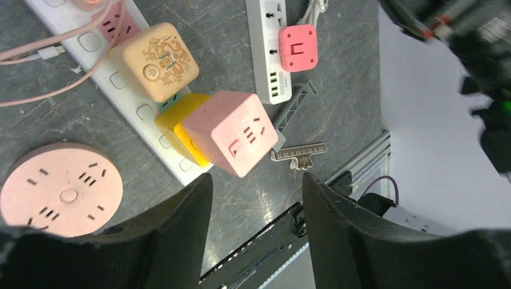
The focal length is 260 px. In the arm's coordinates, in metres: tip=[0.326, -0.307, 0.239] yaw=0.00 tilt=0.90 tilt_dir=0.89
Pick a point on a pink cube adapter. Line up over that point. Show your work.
Pink cube adapter: at (232, 129)
Where the gripper would land: (152, 131)
Offset right in the picture ≈ 0.034 m
Offset up in the picture ≈ 0.015 m
Picture right, in the arm's axes = (cos(yaw), sin(yaw)) = (cos(0.00), sin(0.00)) = (1.000, 0.000)
Picture up, in the arm's axes = (-sin(yaw), cos(yaw)) = (0.000, 1.000)
Move = offset right · picture right + offset up · picture up = 0.034 · (1.000, 0.000) + 0.015 · (0.000, 1.000) = (0.034, 0.015) m
Target = tip + move = (0.326, -0.307) + (0.034, 0.015) = (0.360, -0.292) m
Length of the move = √(0.034² + 0.015²) = 0.037 m
Lined up already (within 0.02 m)? 0.037 ≥ 0.02, so no
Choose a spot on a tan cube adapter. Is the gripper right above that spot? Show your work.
Tan cube adapter: at (159, 67)
Where the gripper would land: (152, 131)
Offset right in the picture ≈ -0.005 m (measured in the arm's xy plane; from this camera angle, the point appears right of the landing spot)
Offset up in the picture ≈ 0.068 m
Picture right, in the arm's axes = (cos(yaw), sin(yaw)) = (cos(0.00), sin(0.00)) = (1.000, 0.000)
Picture up, in the arm's axes = (-sin(yaw), cos(yaw)) = (0.000, 1.000)
Move = offset right · picture right + offset up · picture up = -0.005 · (1.000, 0.000) + 0.068 · (0.000, 1.000) = (-0.005, 0.068) m
Target = tip + move = (0.326, -0.307) + (-0.005, 0.068) = (0.321, -0.239) m
Length of the move = √((-0.005)² + 0.068²) = 0.068 m
Lined up (within 0.02 m)? 0.068 ≥ 0.02, so no
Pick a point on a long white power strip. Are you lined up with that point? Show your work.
Long white power strip: at (141, 111)
Where the gripper would land: (152, 131)
Offset right in the picture ≈ -0.009 m
Offset up in the picture ≈ 0.025 m
Picture right, in the arm's axes = (cos(yaw), sin(yaw)) = (cos(0.00), sin(0.00)) = (1.000, 0.000)
Picture up, in the arm's axes = (-sin(yaw), cos(yaw)) = (0.000, 1.000)
Move = offset right · picture right + offset up · picture up = -0.009 · (1.000, 0.000) + 0.025 · (0.000, 1.000) = (-0.009, 0.025) m
Target = tip + move = (0.326, -0.307) + (-0.009, 0.025) = (0.317, -0.282) m
Length of the move = √((-0.009)² + 0.025²) = 0.027 m
Lined up (within 0.02 m)? 0.027 ≥ 0.02, so no
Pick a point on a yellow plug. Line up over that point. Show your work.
Yellow plug: at (180, 116)
Where the gripper would land: (152, 131)
Offset right in the picture ≈ 0.016 m
Offset up in the picture ≈ 0.021 m
Picture right, in the arm's axes = (cos(yaw), sin(yaw)) = (cos(0.00), sin(0.00)) = (1.000, 0.000)
Picture up, in the arm's axes = (-sin(yaw), cos(yaw)) = (0.000, 1.000)
Move = offset right · picture right + offset up · picture up = 0.016 · (1.000, 0.000) + 0.021 · (0.000, 1.000) = (0.016, 0.021) m
Target = tip + move = (0.326, -0.307) + (0.016, 0.021) = (0.342, -0.286) m
Length of the move = √(0.016² + 0.021²) = 0.026 m
Lined up already (within 0.02 m)? 0.026 ≥ 0.02, so no
